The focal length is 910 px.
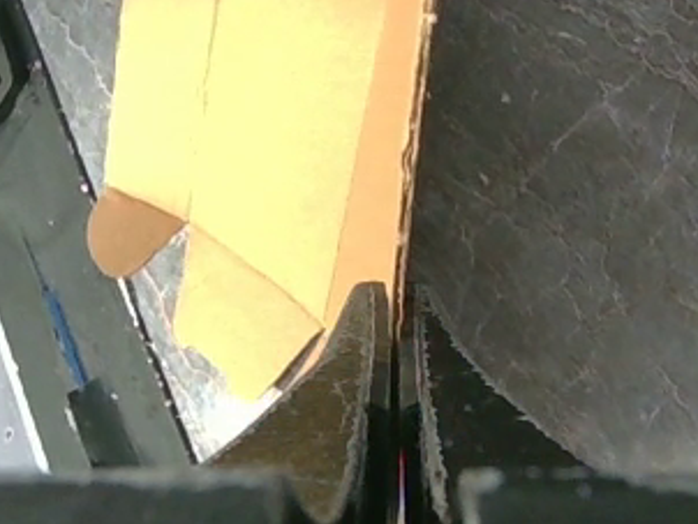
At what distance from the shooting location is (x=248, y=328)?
13.91 inches

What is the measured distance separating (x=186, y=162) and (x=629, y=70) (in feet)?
0.601

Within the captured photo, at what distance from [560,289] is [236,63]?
0.475ft

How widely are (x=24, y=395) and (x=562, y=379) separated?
0.337m

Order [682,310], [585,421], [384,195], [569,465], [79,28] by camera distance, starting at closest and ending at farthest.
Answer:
[569,465]
[682,310]
[585,421]
[384,195]
[79,28]

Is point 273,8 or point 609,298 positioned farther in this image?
point 273,8

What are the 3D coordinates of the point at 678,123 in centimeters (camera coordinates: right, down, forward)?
(8.9, -3.7, 23.6)

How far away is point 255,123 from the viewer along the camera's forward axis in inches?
12.86

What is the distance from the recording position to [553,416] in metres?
0.274

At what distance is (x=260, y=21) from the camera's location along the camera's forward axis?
316 millimetres

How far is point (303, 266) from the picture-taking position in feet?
1.052

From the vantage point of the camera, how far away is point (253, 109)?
326 mm

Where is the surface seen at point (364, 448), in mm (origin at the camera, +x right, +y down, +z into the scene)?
(1, 17, 84)

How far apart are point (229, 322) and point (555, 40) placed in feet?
0.568

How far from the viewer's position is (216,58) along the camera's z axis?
336 mm

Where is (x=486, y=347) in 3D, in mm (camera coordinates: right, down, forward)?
(44, 27, 289)

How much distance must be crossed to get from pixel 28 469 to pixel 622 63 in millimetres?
399

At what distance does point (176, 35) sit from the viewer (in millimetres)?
351

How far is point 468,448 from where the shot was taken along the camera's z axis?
8.3 centimetres

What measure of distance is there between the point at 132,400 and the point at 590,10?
11.14 inches

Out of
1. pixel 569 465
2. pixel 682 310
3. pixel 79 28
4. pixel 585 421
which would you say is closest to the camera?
pixel 569 465

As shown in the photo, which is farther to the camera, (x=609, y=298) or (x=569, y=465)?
(x=609, y=298)

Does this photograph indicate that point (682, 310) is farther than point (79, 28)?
No
